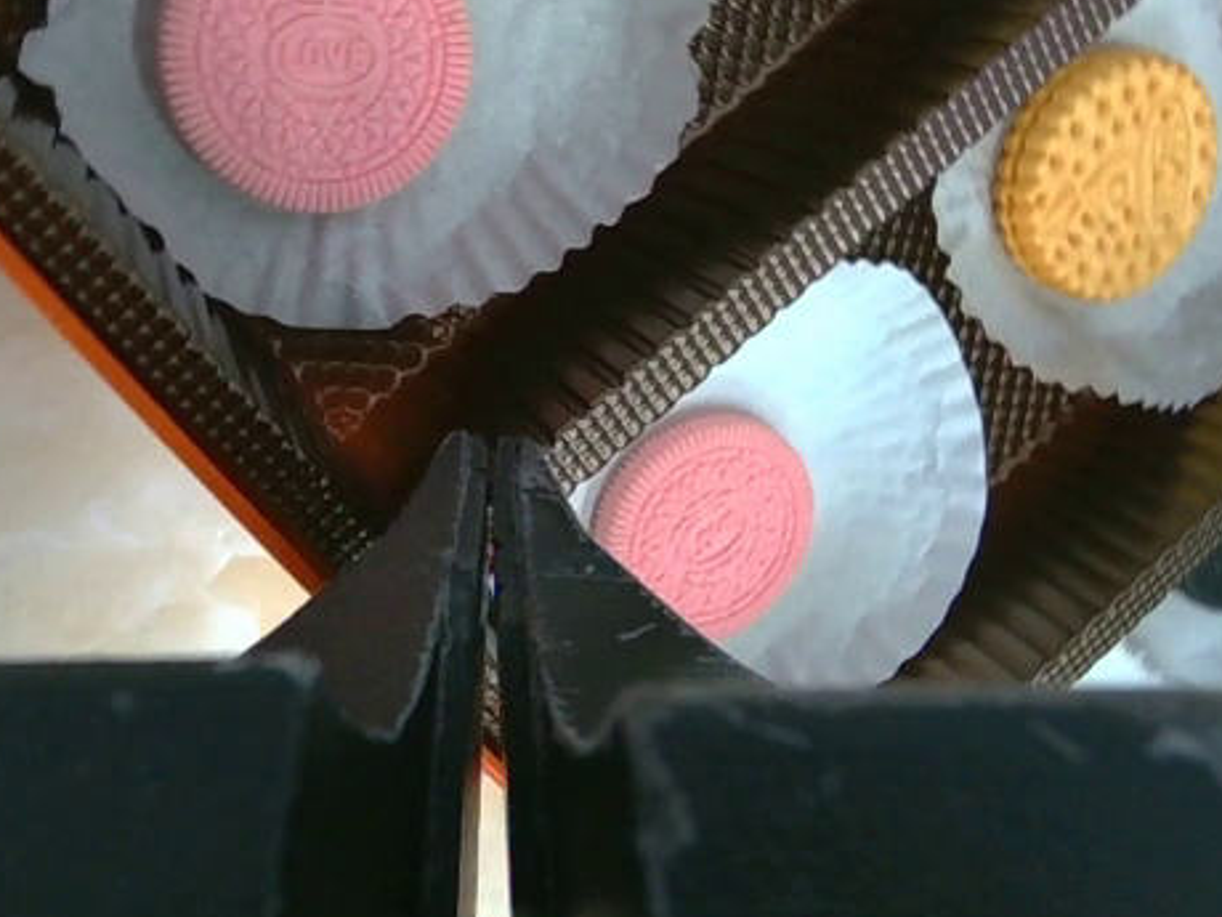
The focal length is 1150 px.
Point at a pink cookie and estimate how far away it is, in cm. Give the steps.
Pixel: (312, 14)
Edge pixels: (160, 50), (468, 50)
Size in pixels = 468 - 160 = 308 px
Real size: about 4.1 cm
Distance = focal length * real size / size in pixels = 1150 * 4.1 / 308 = 15.3 cm
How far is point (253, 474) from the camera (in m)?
0.15
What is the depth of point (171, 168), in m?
0.15
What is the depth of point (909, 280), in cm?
19.5
